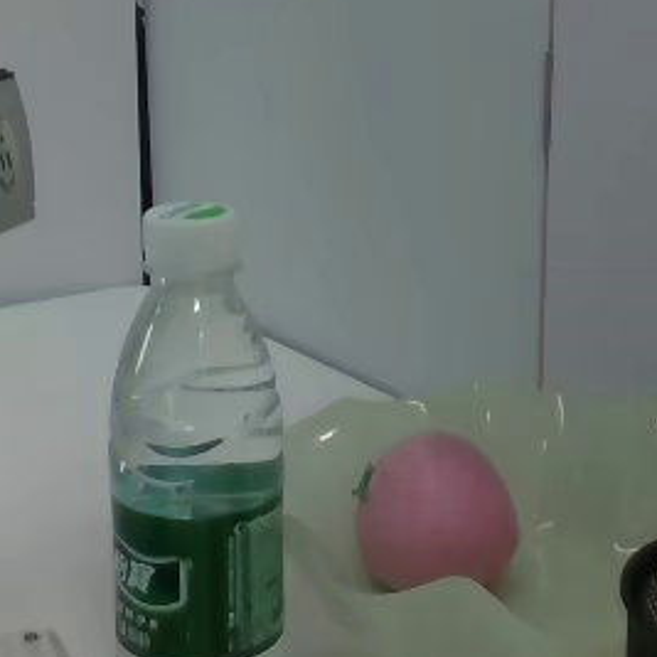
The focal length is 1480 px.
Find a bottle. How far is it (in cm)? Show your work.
Pixel: (198, 412)
Opposite edges: (111, 471), (281, 471)
Apparent size = 281 - 111 = 170 px
Physical size ≈ 5.7 cm
Distance from the camera = focal length × physical size / apparent size = 1480 × 5.7 / 170 = 49.6 cm
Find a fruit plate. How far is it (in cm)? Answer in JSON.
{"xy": [609, 473], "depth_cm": 65.1}
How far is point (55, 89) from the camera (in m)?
1.00
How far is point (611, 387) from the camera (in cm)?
68.4
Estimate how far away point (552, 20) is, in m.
0.68
